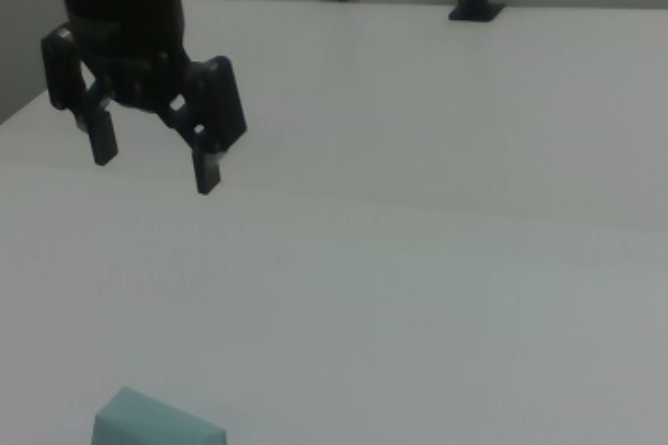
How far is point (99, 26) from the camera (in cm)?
71.0
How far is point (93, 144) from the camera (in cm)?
82.3
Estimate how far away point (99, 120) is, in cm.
81.8
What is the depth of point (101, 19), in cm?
70.6
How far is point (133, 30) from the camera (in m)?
0.71
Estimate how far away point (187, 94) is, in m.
0.78
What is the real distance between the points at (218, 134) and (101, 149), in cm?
12.2
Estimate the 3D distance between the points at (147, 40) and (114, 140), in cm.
13.7
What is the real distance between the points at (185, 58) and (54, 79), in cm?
11.3
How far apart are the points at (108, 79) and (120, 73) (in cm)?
0.9
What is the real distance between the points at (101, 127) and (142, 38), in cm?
12.3
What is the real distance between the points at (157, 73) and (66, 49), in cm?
8.4
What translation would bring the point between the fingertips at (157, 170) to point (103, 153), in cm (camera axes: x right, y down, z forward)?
-4.1, -1.3, 1.0
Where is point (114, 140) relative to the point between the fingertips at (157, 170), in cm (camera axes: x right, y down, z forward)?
-3.4, -2.4, 1.8
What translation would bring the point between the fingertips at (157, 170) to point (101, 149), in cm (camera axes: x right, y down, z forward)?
-4.2, -1.6, 0.7
